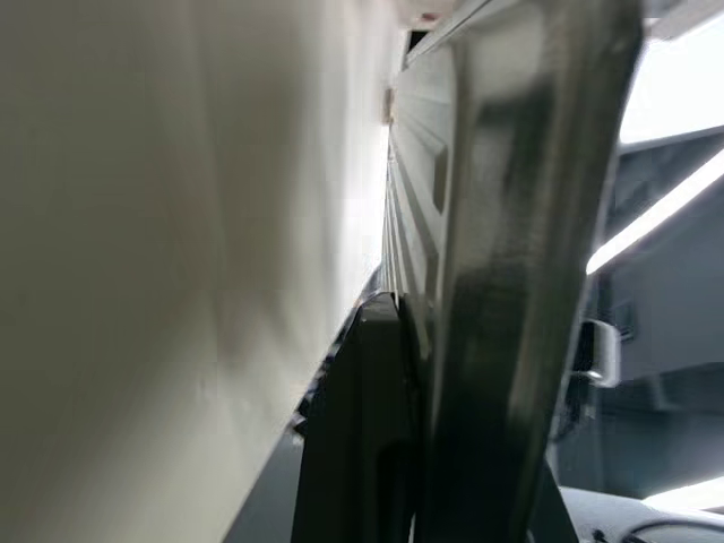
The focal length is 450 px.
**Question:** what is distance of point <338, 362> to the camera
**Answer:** ~7.0cm

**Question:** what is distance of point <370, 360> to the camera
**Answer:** ~6.9cm

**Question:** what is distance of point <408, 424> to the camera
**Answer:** ~6.2cm

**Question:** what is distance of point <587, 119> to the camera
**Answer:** ~4.6cm

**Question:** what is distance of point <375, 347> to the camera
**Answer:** ~7.1cm

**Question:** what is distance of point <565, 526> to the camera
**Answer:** ~6.3cm

